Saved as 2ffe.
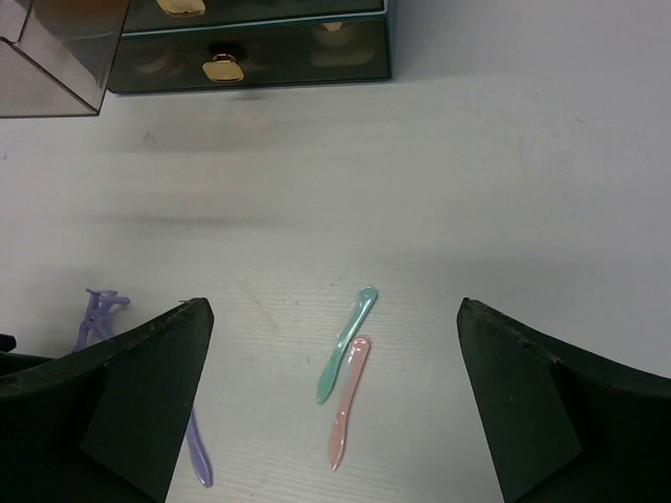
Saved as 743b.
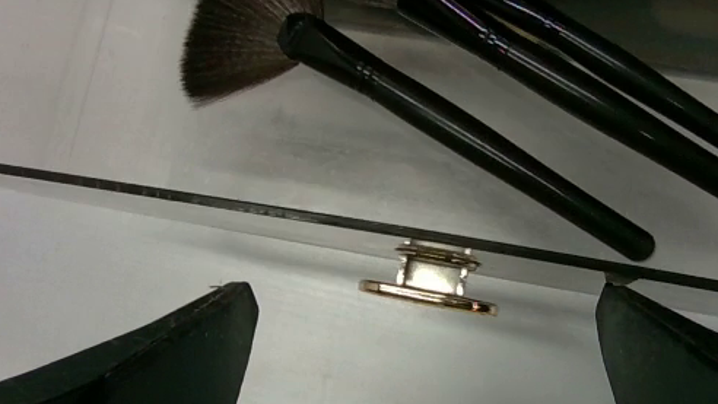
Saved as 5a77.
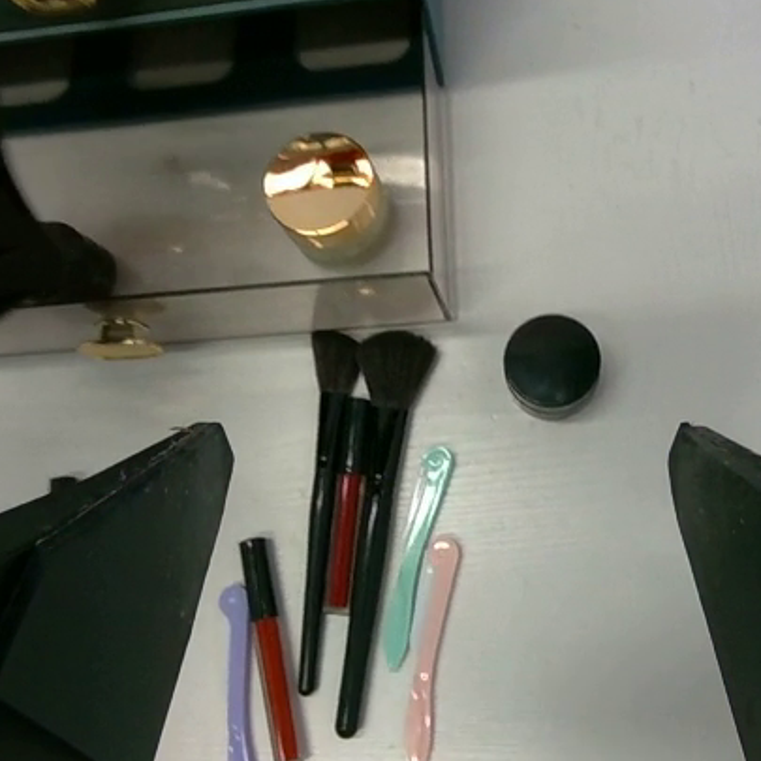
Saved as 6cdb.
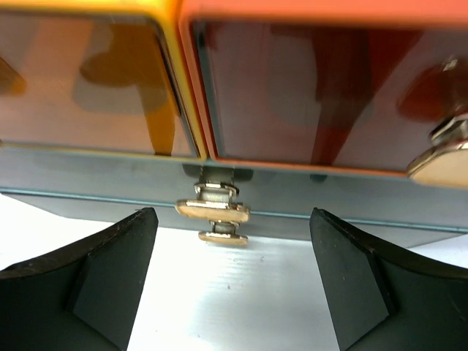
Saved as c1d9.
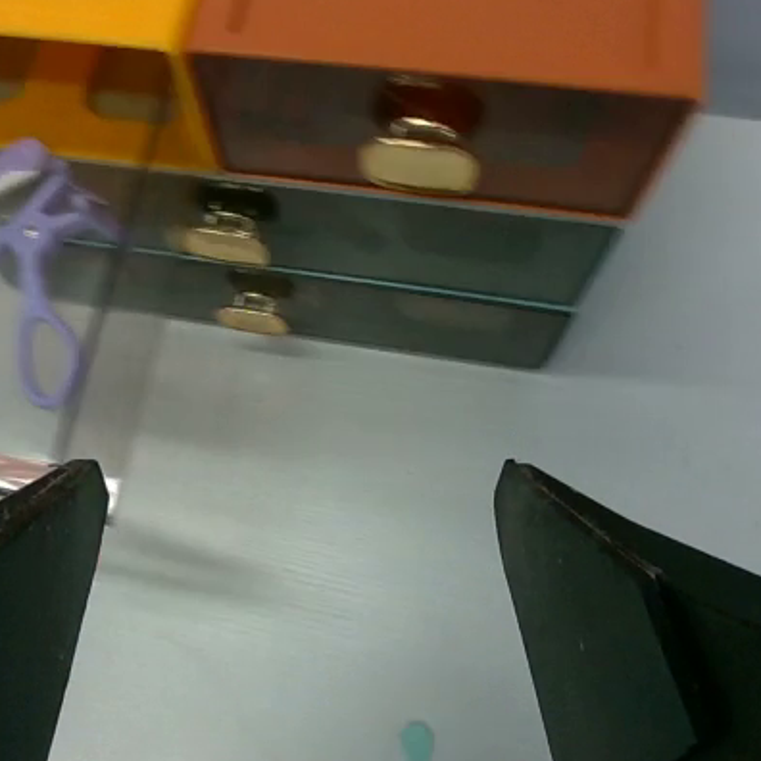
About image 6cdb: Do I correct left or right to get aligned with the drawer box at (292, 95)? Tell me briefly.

Looks like right.

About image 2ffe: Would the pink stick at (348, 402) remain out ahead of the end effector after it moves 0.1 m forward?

No

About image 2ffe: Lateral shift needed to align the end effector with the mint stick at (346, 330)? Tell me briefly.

Just about 0.012 m right.

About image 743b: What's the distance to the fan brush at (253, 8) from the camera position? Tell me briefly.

Looks like 0.209 m.

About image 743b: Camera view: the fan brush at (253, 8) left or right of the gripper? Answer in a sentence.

For the fan brush at (253, 8), it's left.

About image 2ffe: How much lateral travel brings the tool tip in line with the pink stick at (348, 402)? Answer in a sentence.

My estimate is 0.013 m right.

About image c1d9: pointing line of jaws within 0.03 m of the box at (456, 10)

No

